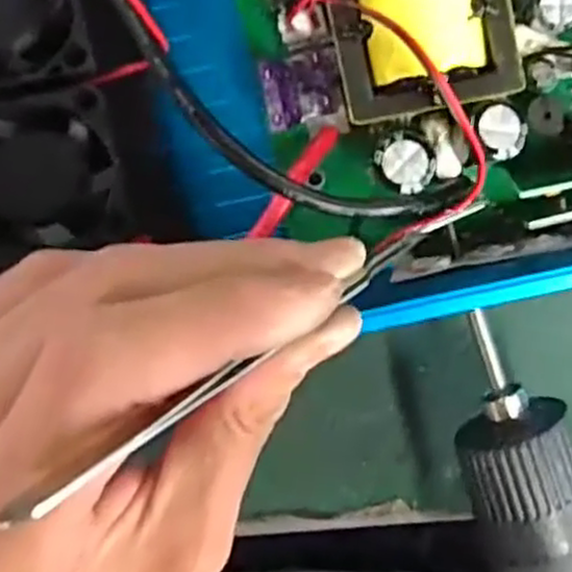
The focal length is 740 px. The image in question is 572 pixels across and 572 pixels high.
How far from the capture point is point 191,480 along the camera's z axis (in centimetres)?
17.4

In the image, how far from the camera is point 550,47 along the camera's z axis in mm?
186

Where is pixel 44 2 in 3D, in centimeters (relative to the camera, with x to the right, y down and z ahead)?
(-6.1, -7.3, 19.6)

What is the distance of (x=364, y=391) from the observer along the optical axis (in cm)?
24.7

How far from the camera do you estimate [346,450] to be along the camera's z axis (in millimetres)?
253

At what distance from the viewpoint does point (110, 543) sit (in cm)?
17.1

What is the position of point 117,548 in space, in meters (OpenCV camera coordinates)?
(-0.031, 0.050, 0.172)

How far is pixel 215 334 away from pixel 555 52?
4.65 inches

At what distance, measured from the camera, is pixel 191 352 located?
14.2 centimetres

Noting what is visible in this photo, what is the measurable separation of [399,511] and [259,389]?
0.110 metres

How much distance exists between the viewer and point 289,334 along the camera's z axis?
0.151 metres

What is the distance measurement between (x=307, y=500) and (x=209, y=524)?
0.084 meters

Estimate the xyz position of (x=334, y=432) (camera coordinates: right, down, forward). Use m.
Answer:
(0.018, 0.045, 0.252)

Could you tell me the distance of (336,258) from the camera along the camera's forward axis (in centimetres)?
17.1

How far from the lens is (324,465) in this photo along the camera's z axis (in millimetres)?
255

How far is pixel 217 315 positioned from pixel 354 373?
0.109 m

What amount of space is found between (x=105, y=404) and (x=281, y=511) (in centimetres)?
13.7
